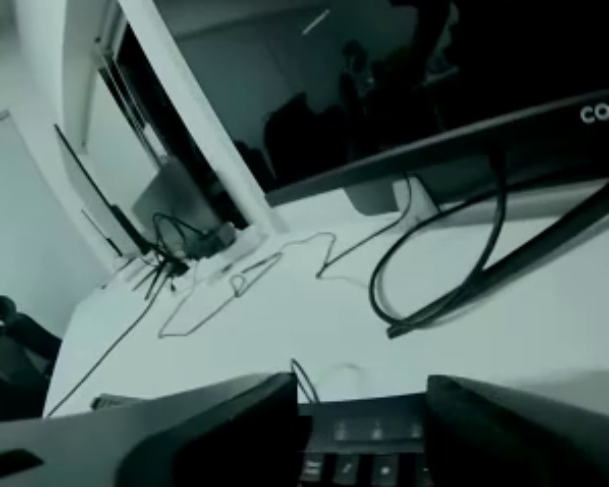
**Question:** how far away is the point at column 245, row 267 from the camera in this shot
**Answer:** It's roughly 57.8 cm from the lens.

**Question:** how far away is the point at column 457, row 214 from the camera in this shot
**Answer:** It's roughly 30.0 cm from the lens.

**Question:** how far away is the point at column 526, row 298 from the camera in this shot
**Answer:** It's roughly 17.2 cm from the lens.

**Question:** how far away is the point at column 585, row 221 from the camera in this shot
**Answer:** It's roughly 16.1 cm from the lens.

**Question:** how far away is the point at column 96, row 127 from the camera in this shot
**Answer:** It's roughly 179.9 cm from the lens.

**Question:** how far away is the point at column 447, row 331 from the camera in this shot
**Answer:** It's roughly 19.6 cm from the lens.

